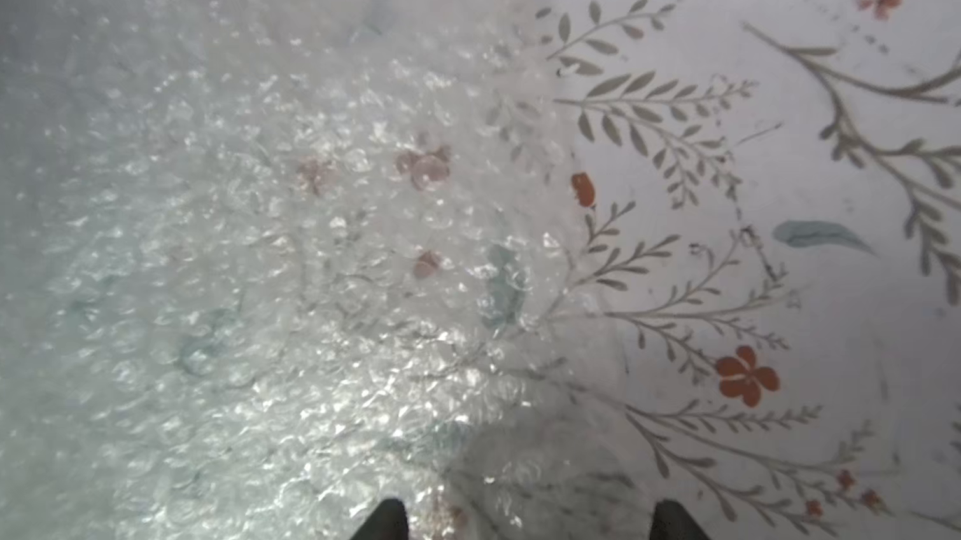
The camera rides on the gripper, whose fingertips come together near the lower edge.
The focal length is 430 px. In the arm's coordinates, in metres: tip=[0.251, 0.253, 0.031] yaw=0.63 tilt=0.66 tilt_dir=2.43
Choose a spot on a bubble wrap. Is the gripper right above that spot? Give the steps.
Bubble wrap: pixel (252, 219)
Where the gripper would land: (543, 503)
Error right in the image ≈ -0.093 m
Error up in the image ≈ 0.075 m
Image right, in the arm's axes = (cos(yaw), sin(yaw)) = (cos(0.63), sin(0.63)) = (0.808, 0.589)
Image up, in the arm's axes = (-sin(yaw), cos(yaw)) = (-0.589, 0.808)
Move = error right · image right + error up · image up = -0.093 · (0.808, 0.589) + 0.075 · (-0.589, 0.808) = (-0.119, 0.006) m
Target = tip + move = (0.251, 0.253) + (-0.119, 0.006) = (0.132, 0.259) m
Distance to move = √((-0.119)² + 0.006²) = 0.119 m
Lined up (within 0.02 m)? 0.119 ≥ 0.02, so no
